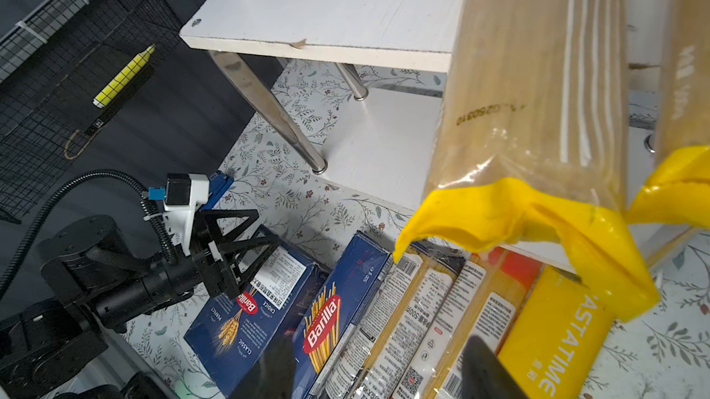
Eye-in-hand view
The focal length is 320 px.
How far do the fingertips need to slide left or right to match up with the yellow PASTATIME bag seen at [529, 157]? 2.0 inches to the right
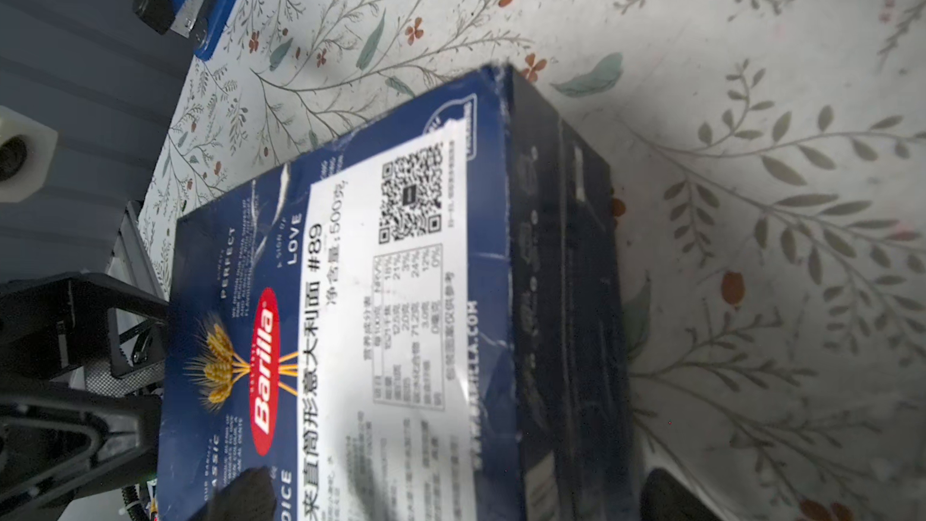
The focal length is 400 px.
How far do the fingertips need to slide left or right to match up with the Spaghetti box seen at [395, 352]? 0.5 inches to the left
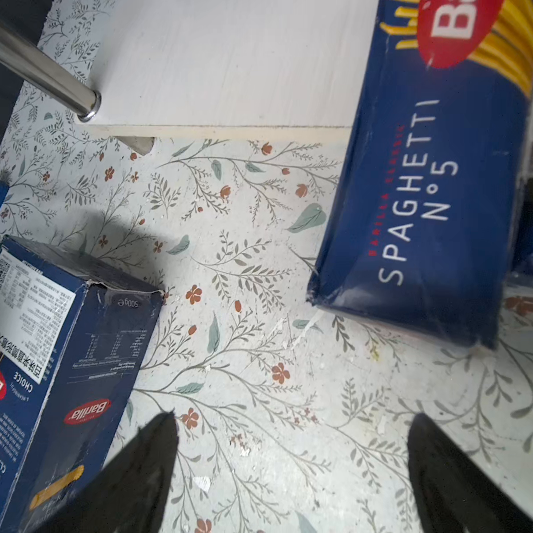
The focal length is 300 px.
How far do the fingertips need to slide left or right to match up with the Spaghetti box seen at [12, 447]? 7.9 inches to the left
